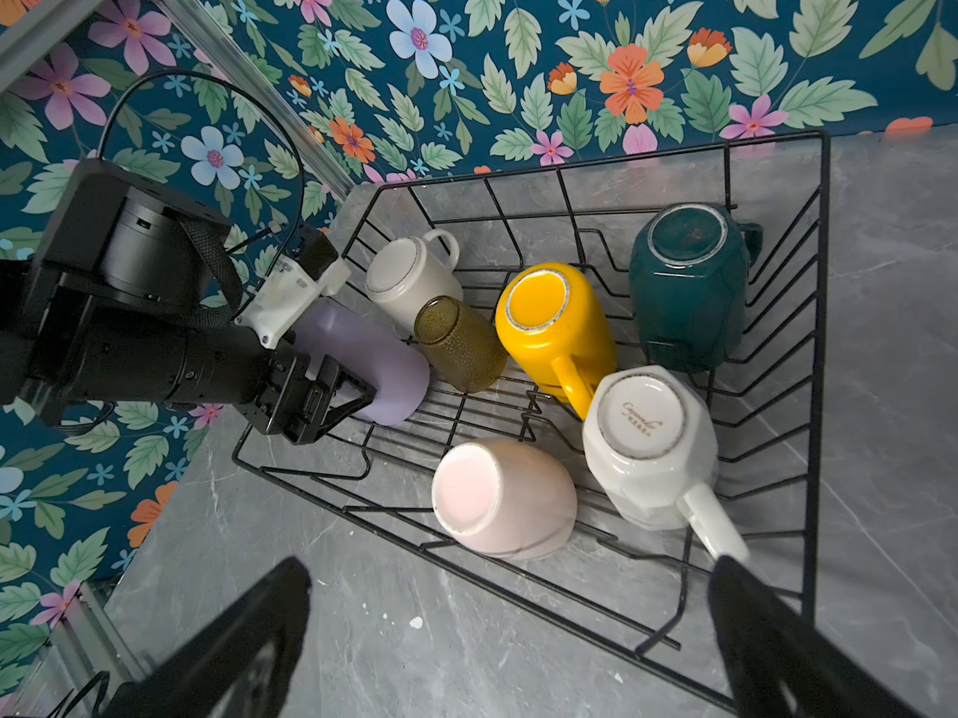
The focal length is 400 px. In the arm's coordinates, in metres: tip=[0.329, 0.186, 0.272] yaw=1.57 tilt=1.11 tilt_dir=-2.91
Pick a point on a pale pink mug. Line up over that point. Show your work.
Pale pink mug: at (499, 496)
Going straight down, the gripper lands at: (651, 624)
Offset right in the image ≈ -0.059 m
Offset up in the image ≈ 0.057 m
Image right, in the arm's axes = (cos(yaw), sin(yaw)) = (cos(1.57), sin(1.57)) = (0.001, 1.000)
Image up, in the arm's axes = (-sin(yaw), cos(yaw)) = (-1.000, 0.001)
Move = offset right × image right + offset up × image up = -0.059 × (0.001, 1.000) + 0.057 × (-1.000, 0.001) = (-0.057, -0.059) m
Target = tip + move = (0.329, 0.186) + (-0.057, -0.059) = (0.272, 0.127) m
Distance to move = √((-0.057)² + (-0.059)²) = 0.082 m
Lined up before the move (within 0.02 m)? 0.082 ≥ 0.02, so no
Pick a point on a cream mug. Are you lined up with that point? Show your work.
Cream mug: at (409, 276)
Going straight down, the gripper lands at: (651, 624)
Offset right in the image ≈ -0.166 m
Offset up in the image ≈ 0.279 m
Image right, in the arm's axes = (cos(yaw), sin(yaw)) = (cos(1.57), sin(1.57)) = (0.001, 1.000)
Image up, in the arm's axes = (-sin(yaw), cos(yaw)) = (-1.000, 0.001)
Move = offset right × image right + offset up × image up = -0.166 × (0.001, 1.000) + 0.279 × (-1.000, 0.001) = (-0.279, -0.166) m
Target = tip + move = (0.329, 0.186) + (-0.279, -0.166) = (0.050, 0.020) m
Distance to move = √((-0.279)² + (-0.166)²) = 0.325 m
Lined up (within 0.02 m)? 0.325 ≥ 0.02, so no
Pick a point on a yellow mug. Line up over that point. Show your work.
Yellow mug: at (552, 322)
Going straight down, the gripper lands at: (651, 624)
Offset right in the image ≈ -0.016 m
Offset up in the image ≈ 0.163 m
Image right, in the arm's axes = (cos(yaw), sin(yaw)) = (cos(1.57), sin(1.57)) = (0.001, 1.000)
Image up, in the arm's axes = (-sin(yaw), cos(yaw)) = (-1.000, 0.001)
Move = offset right × image right + offset up × image up = -0.016 × (0.001, 1.000) + 0.163 × (-1.000, 0.001) = (-0.163, -0.016) m
Target = tip + move = (0.329, 0.186) + (-0.163, -0.016) = (0.166, 0.170) m
Distance to move = √((-0.163)² + (-0.016)²) = 0.164 m
Lined up before the move (within 0.02 m)? 0.164 ≥ 0.02, so no
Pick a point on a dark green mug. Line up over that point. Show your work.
Dark green mug: at (690, 279)
Going straight down, the gripper lands at: (651, 624)
Offset right in the image ≈ 0.074 m
Offset up in the image ≈ 0.161 m
Image right, in the arm's axes = (cos(yaw), sin(yaw)) = (cos(1.57), sin(1.57)) = (0.001, 1.000)
Image up, in the arm's axes = (-sin(yaw), cos(yaw)) = (-1.000, 0.001)
Move = offset right × image right + offset up × image up = 0.074 × (0.001, 1.000) + 0.161 × (-1.000, 0.001) = (-0.161, 0.074) m
Target = tip + move = (0.329, 0.186) + (-0.161, 0.074) = (0.168, 0.260) m
Distance to move = √((-0.161)² + 0.074²) = 0.177 m
Lined up before the move (within 0.02 m)? 0.177 ≥ 0.02, so no
